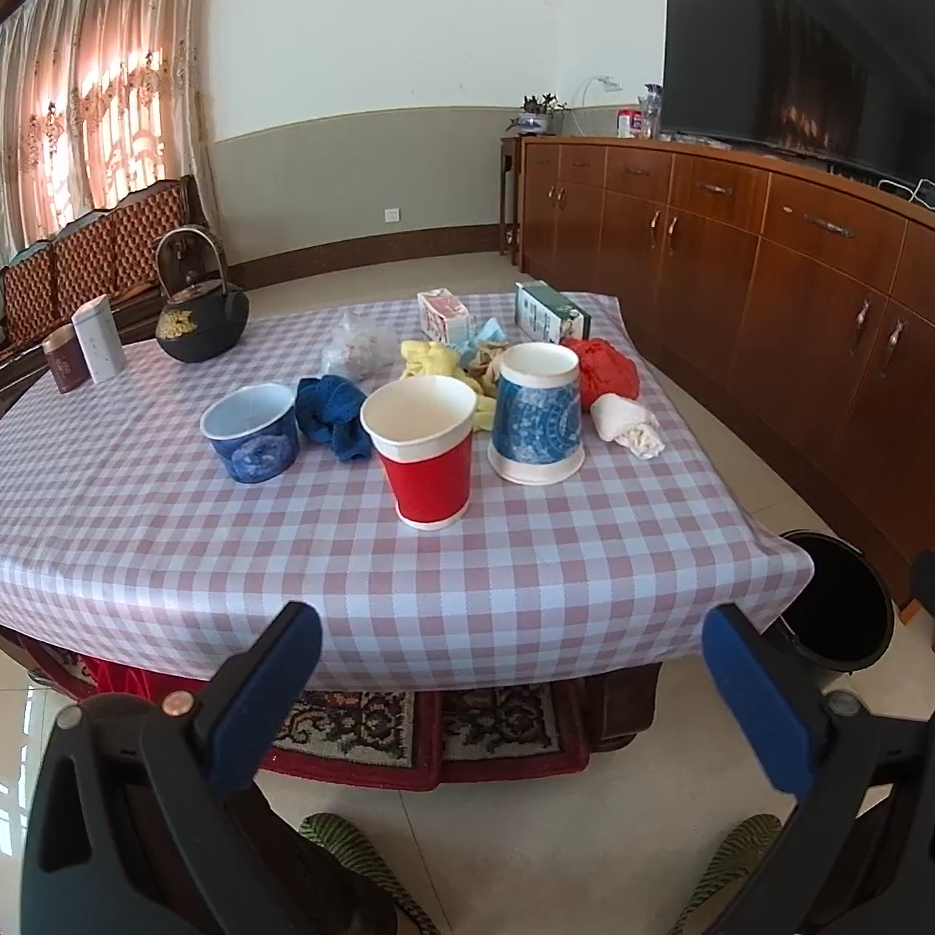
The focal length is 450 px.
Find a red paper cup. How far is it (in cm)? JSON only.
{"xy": [415, 421], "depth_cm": 25.2}
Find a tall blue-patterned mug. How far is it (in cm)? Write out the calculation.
Position in the image: (534, 448)
Edge pixels: (536, 342), (536, 485)
Apparent span = 485 - 342 = 143 px
True span ≈ 10.0 cm
Depth = focal length * true span / apparent span = 450 * 10.0 / 143 = 31.5 cm
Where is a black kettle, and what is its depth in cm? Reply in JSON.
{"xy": [205, 311], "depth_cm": 46.9}
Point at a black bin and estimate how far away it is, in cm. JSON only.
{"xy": [839, 625], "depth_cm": 55.9}
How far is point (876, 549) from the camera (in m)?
0.76
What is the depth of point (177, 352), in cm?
48.1
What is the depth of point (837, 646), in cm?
55.2
